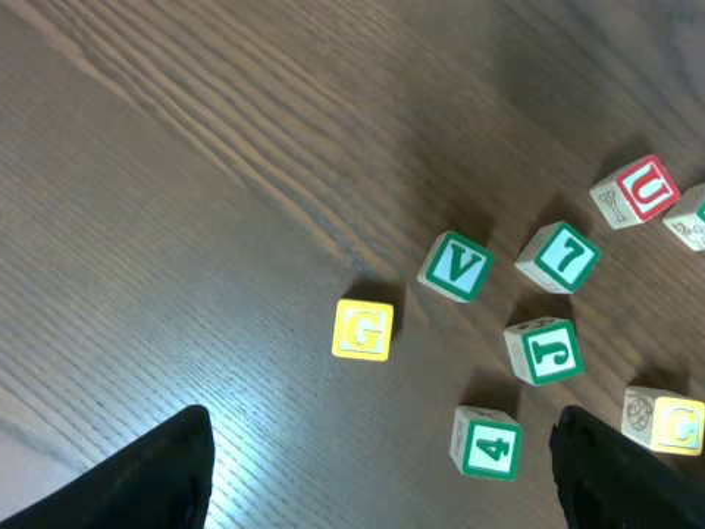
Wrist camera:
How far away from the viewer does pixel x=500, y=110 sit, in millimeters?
292 millimeters

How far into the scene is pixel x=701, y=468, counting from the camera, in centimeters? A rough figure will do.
28 centimeters

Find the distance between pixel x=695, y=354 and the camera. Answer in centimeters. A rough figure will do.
28 centimeters

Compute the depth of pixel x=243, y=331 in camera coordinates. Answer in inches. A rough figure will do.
11 inches

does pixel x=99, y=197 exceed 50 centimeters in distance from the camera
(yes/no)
no

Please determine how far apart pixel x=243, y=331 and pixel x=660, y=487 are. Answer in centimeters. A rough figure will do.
25 centimeters

